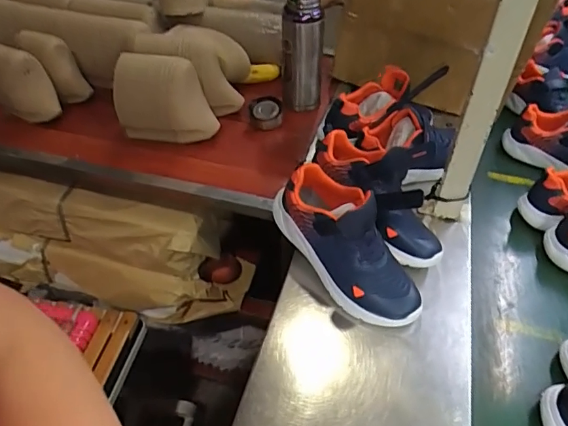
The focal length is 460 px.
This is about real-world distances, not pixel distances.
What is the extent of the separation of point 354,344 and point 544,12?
26.77 inches

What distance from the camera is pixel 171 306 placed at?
94.6cm

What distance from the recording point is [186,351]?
1.287 m

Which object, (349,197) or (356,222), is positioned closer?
(356,222)

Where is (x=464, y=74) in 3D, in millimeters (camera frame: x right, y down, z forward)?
(401, -309, 1005)

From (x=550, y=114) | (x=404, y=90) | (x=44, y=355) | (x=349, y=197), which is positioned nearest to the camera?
(x=44, y=355)

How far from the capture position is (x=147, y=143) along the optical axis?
88.2 cm

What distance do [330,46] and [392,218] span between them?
28.79 inches

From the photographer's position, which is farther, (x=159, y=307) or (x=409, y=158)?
(x=159, y=307)

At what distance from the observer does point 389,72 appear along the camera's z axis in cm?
82.3

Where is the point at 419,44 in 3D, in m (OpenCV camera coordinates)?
(0.288, -0.359, 0.965)

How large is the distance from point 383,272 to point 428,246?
0.291ft

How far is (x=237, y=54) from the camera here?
997 millimetres

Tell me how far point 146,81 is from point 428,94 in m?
0.612

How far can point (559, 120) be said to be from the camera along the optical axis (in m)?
0.906

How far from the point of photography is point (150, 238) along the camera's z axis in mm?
862

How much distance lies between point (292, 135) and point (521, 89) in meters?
0.546

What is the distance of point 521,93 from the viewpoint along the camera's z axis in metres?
1.034

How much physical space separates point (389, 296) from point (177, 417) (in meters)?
0.806

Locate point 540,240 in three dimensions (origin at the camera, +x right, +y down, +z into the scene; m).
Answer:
(0.438, 0.047, 0.769)

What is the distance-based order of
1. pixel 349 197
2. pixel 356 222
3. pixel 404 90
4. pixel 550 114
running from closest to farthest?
pixel 356 222 < pixel 349 197 < pixel 404 90 < pixel 550 114

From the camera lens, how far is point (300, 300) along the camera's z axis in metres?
0.652

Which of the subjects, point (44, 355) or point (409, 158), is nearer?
point (44, 355)
